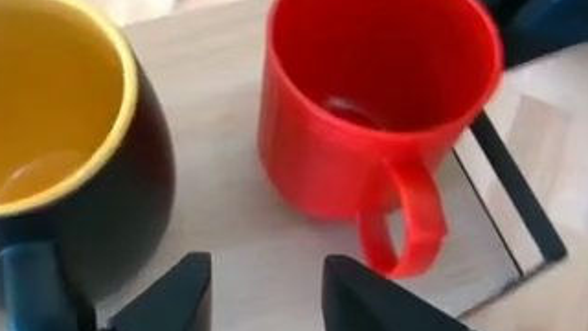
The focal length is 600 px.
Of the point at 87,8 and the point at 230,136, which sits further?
the point at 230,136

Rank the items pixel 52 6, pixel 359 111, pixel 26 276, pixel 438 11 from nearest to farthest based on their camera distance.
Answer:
pixel 26 276
pixel 52 6
pixel 438 11
pixel 359 111

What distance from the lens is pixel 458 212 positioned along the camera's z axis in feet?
0.981

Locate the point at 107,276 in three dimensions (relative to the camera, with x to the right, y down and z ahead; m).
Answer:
(-0.066, 0.040, 0.204)

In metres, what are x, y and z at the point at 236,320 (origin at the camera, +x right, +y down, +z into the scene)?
(-0.026, 0.068, 0.260)

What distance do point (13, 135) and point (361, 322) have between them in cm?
19.2

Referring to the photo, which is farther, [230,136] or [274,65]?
[230,136]

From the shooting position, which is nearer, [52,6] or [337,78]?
[52,6]

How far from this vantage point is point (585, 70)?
55.0 centimetres

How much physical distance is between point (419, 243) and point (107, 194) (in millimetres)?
102

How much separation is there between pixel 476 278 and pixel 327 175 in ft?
0.326

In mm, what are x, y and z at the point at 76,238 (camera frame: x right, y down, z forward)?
(-67, 22, 176)

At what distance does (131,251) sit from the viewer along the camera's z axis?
208mm

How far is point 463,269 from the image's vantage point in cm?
28.6

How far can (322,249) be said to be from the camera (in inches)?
11.08

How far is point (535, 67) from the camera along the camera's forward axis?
1.793ft

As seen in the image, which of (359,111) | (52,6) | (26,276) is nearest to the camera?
(26,276)

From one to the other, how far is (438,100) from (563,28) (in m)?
0.053

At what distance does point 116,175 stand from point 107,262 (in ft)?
0.128

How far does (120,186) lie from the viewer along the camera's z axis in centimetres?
18.0

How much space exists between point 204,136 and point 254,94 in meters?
0.037

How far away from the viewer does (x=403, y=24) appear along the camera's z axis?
258 mm

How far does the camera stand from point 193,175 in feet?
0.954
